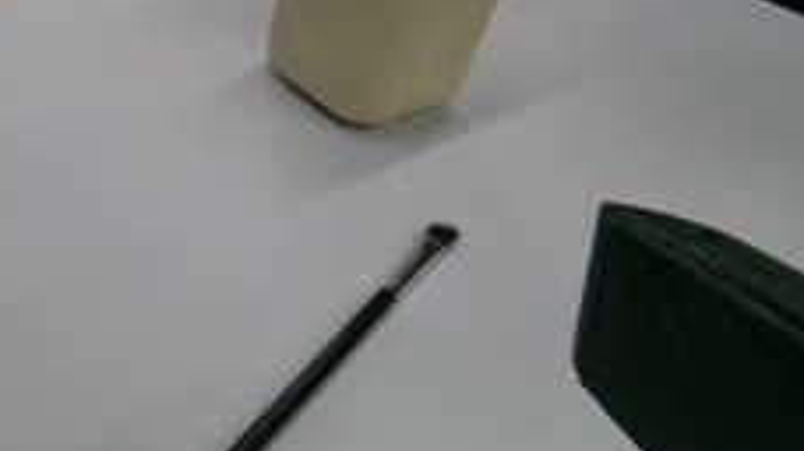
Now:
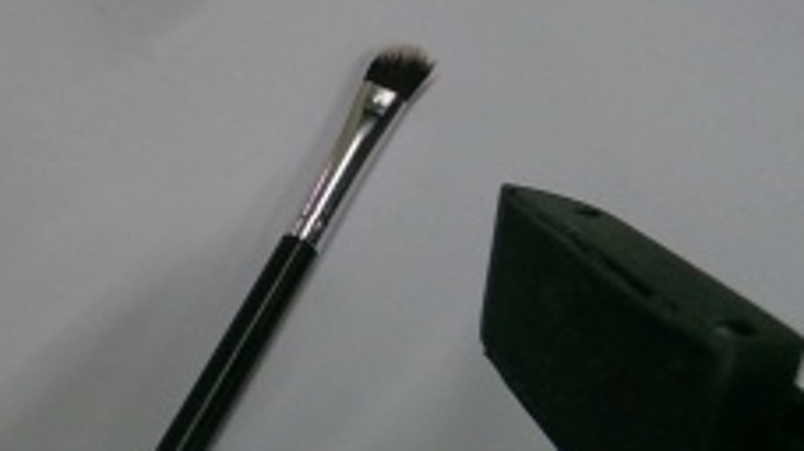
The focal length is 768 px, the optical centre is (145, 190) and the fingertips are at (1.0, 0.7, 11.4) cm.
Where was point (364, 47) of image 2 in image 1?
[424, 223]
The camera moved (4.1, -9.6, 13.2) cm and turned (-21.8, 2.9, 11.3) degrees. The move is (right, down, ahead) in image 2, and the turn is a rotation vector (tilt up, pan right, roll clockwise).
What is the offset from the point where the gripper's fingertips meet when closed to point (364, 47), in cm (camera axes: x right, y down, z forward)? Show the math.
Match in image 1: (424, 223)
Lens distortion: small
Without the rotation = (424, 223) rotated by (21.8, -2.9, -11.3) degrees = (370, -132)
Parallax in y = -132 - 47 = -179 px
Pixels from centre = -132 - 190 = -322 px
Depth = (focal length * move down - pixels from centre * move ahead) / parallax = (768 * (-9.6) - (-322) * 13.2) / (-179) = (-7372.8 - (-4250.4)) / (-179) = -3122.4 / (-179) = 17.4 cm
Right of the camera = (x - centre x) * depth / focal length = (364 - 145) * 17.4 / 768 = 5.0 cm
Down from the camera = (y - centre y) * depth / focal length = (47 - 190) * 17.4 / 768 = -3.2 cm
Offset = (right, down, depth) - fingertips = (5.0, -3.2, 17.4) - (1.0, 0.7, 11.4) = (4.0, -3.9, 6.0) cm
Would the fingertips close on that exact spot? no
